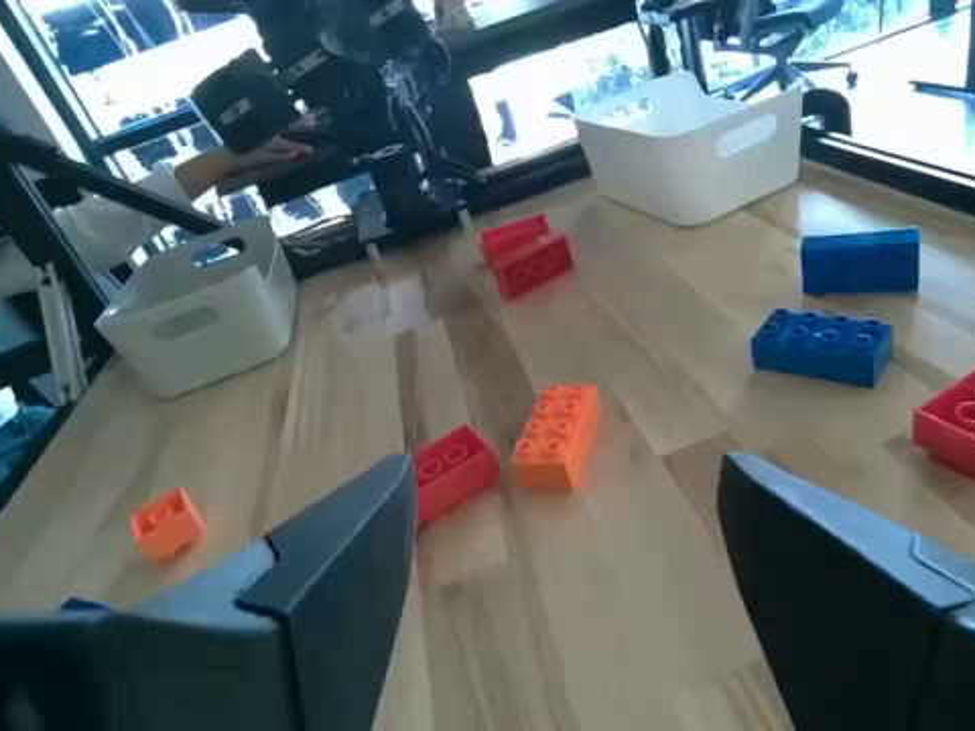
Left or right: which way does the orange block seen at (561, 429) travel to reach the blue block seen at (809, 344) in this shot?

right

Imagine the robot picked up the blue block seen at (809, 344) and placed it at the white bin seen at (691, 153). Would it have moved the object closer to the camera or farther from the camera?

farther

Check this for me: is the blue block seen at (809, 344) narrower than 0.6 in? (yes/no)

no

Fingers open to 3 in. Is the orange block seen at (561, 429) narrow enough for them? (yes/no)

yes

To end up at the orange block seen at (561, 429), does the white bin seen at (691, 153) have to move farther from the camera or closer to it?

closer

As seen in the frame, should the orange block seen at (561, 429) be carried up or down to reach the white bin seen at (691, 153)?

up

